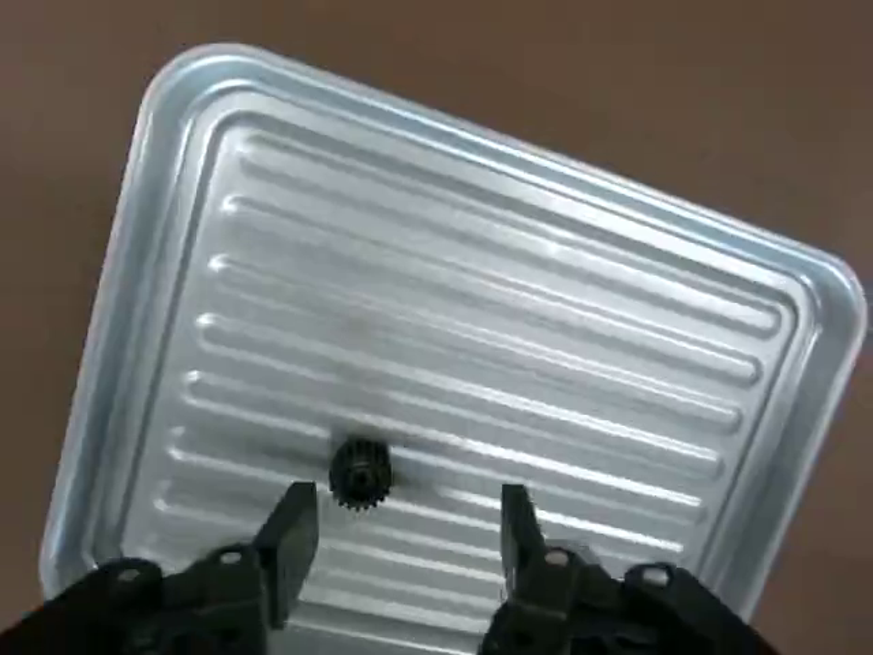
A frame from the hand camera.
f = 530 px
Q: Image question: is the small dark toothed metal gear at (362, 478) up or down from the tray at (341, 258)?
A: Down.
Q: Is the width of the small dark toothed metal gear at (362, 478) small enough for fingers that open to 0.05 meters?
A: Yes.
